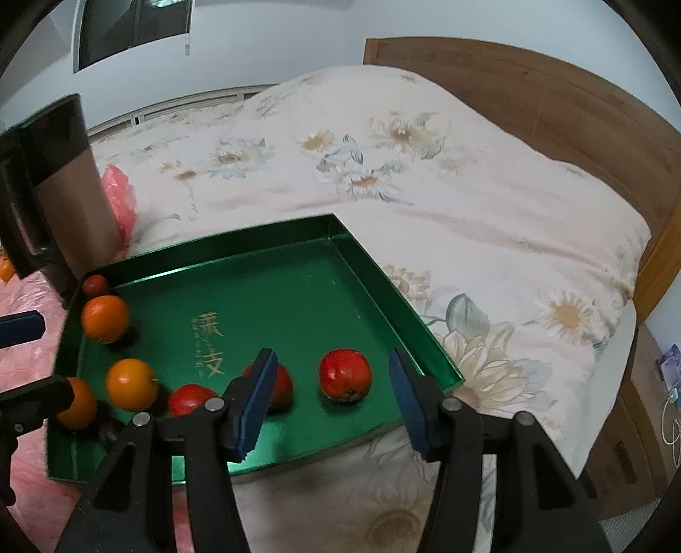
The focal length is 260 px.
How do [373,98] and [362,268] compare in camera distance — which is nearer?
[362,268]

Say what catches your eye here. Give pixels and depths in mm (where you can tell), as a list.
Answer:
- green tray (264, 272): 251 mm
- floral quilt (426, 192): 387 mm
- wooden headboard (532, 102)

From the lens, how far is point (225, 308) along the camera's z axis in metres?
0.21

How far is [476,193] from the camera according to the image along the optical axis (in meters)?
0.37

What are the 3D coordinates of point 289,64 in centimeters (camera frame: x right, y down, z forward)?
(-31.7, -162.2, 138.5)

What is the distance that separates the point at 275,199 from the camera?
0.34m

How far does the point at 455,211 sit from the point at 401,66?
1251 mm

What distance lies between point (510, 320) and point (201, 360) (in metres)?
0.27

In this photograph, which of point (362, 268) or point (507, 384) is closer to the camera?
point (507, 384)

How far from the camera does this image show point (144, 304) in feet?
0.68

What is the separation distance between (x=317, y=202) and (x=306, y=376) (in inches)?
9.68

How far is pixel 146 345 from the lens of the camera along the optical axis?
0.578ft

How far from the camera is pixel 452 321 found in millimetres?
214

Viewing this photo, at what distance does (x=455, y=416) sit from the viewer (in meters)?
0.07

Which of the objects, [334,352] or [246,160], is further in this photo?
[246,160]

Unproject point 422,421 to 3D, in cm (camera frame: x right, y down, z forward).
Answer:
(2.8, 4.3, 7.2)

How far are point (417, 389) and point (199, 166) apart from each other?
53.2 cm

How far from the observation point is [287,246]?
0.28 metres
